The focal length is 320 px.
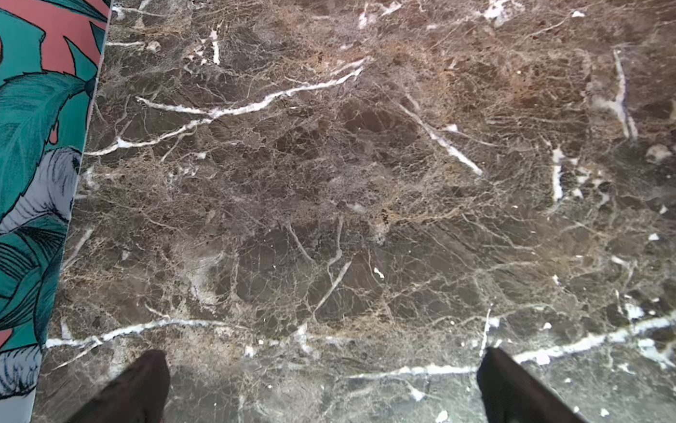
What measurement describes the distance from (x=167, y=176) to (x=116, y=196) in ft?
0.17

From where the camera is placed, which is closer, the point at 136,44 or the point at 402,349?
the point at 402,349

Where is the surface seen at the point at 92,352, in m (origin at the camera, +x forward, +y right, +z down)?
(0.268, -0.205, 0.108)

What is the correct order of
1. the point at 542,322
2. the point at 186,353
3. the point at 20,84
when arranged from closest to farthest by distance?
the point at 542,322 < the point at 186,353 < the point at 20,84

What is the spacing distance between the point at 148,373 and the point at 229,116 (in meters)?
0.25

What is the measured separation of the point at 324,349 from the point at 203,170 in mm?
176

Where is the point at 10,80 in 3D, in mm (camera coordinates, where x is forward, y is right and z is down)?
(278, -307, -114)

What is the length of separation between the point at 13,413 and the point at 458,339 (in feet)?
1.29

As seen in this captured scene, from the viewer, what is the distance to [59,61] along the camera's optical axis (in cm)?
32.6

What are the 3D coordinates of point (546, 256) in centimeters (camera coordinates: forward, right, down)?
(24.4, 14.8, 2.9)

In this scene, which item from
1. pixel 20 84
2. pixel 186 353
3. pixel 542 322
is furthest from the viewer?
pixel 20 84

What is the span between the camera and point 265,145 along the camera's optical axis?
0.28 metres

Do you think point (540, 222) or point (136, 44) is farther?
point (136, 44)

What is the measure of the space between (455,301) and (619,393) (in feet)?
0.35

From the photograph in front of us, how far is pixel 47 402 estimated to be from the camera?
26.5 centimetres

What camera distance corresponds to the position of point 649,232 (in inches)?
9.45

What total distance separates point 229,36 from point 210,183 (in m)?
0.14

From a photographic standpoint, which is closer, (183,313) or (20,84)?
(183,313)

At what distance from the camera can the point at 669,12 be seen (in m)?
0.26

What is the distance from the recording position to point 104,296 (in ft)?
0.90

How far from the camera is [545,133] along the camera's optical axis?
10.20 inches

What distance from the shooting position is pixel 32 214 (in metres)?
0.30

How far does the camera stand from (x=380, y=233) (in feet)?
0.85
